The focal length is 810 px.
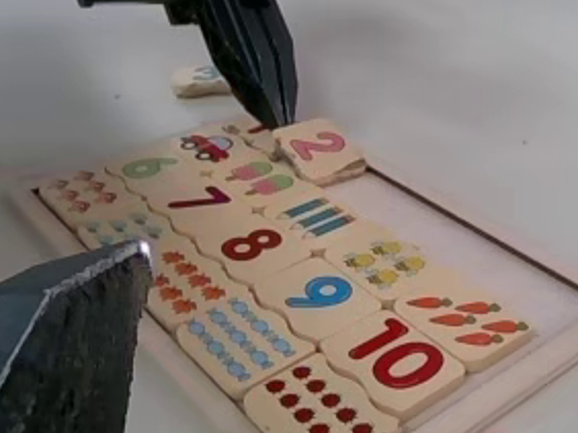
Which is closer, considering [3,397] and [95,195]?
[3,397]

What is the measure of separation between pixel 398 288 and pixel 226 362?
6.0 cm

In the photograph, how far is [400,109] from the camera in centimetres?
36.8

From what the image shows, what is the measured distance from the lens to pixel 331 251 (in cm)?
26.7

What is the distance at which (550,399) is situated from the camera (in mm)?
210

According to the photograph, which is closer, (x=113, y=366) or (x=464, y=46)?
(x=113, y=366)

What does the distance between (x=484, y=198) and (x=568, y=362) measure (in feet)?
0.30

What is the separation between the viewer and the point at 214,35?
34.4 cm

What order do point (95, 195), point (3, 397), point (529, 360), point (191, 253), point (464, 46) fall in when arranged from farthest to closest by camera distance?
point (464, 46) → point (95, 195) → point (191, 253) → point (529, 360) → point (3, 397)

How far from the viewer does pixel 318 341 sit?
0.23 metres

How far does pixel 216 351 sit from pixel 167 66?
23.6 cm

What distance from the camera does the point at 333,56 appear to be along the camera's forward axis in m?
0.43

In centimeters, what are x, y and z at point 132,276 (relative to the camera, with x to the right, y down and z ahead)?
(-1.9, 0.7, 10.0)

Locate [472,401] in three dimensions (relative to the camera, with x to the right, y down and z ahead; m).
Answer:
(0.049, 0.049, 0.209)

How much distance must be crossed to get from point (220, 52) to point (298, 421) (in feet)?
0.62

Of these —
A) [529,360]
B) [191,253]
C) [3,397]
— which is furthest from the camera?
[191,253]

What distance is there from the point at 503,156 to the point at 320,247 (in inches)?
3.99

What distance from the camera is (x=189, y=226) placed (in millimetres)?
285

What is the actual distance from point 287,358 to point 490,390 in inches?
2.21

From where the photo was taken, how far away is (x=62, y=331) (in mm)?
78

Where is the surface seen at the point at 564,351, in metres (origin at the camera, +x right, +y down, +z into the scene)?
(0.079, 0.039, 0.224)

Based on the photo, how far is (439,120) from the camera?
356mm

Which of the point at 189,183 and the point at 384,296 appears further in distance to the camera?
the point at 189,183
